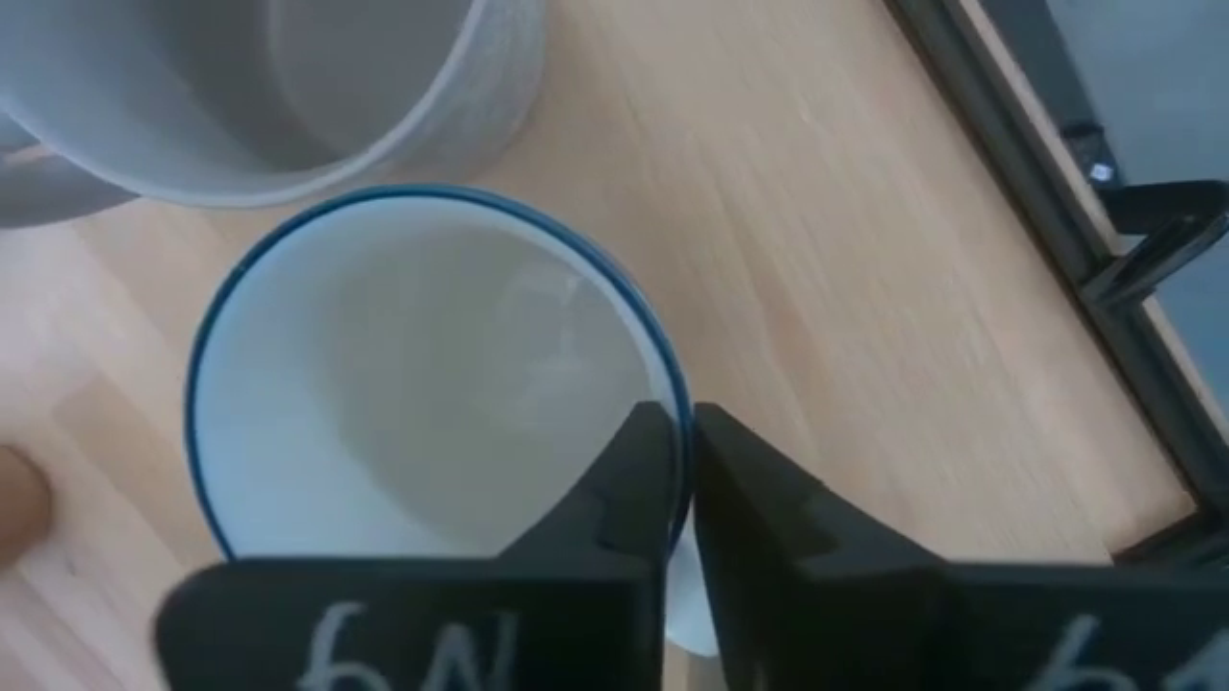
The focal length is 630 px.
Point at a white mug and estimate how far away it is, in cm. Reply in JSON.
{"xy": [433, 354], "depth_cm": 13.4}
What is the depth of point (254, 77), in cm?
17.9
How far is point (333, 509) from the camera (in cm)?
12.0
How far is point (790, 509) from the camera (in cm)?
6.8
